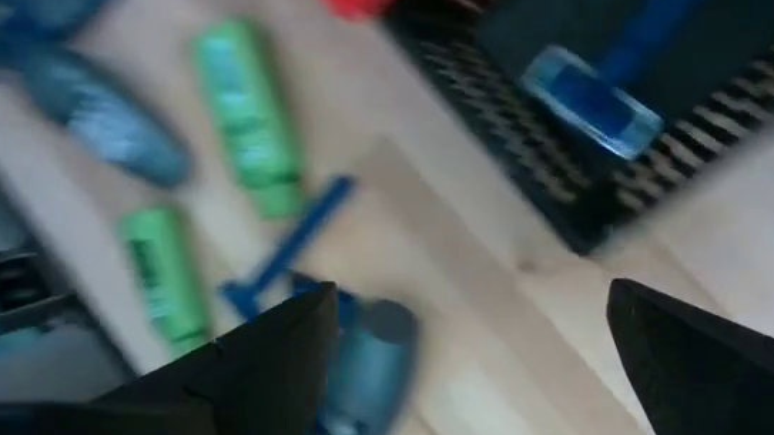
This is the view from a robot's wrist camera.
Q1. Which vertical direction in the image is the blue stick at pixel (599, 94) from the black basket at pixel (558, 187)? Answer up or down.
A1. Up.

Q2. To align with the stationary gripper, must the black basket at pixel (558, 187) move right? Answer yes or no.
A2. No.

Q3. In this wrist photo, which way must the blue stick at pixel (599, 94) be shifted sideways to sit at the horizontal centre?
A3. Left.

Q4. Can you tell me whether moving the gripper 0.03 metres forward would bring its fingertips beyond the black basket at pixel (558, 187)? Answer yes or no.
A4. No.

